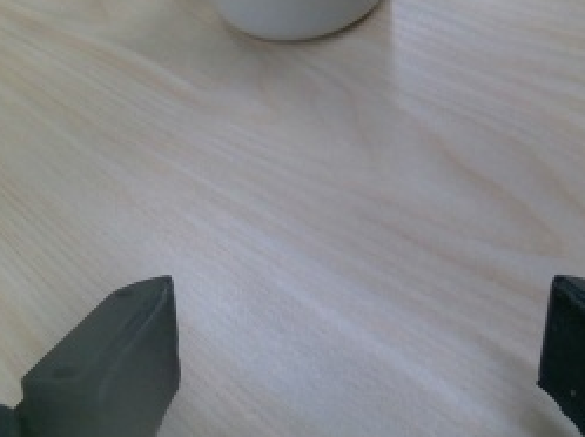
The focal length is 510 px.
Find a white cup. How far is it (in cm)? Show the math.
Position in the image: (278, 22)
Edges: (224, 16), (360, 16)
Size in the image = 360 - 224 = 136 px
Physical size ~ 5.1 cm
Depth = focal length * physical size / size in the image = 510 * 5.1 / 136 = 19.1 cm
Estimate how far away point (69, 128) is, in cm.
18.3
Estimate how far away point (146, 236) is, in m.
0.152
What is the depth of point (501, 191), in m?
0.144
